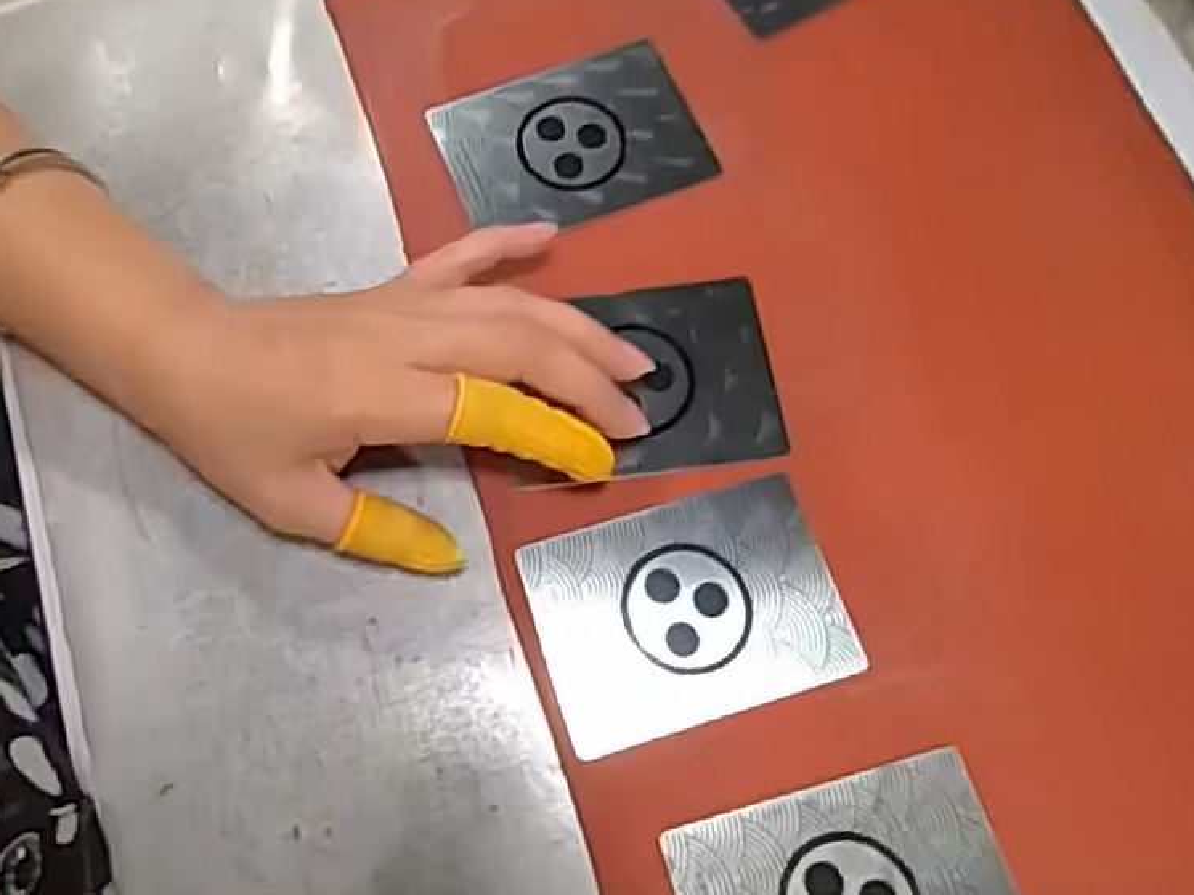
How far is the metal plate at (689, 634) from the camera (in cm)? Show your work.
Opposite edges: (543, 663), (830, 571)
True span ≈ 8.9 cm
Span in pixels = √((830 - 543)² + (663 - 571)²) = 301 px
Focal length ≈ 1040 px
Distance = focal length × true span / span in pixels = 1040 × 8.9 / 301 = 30.8 cm
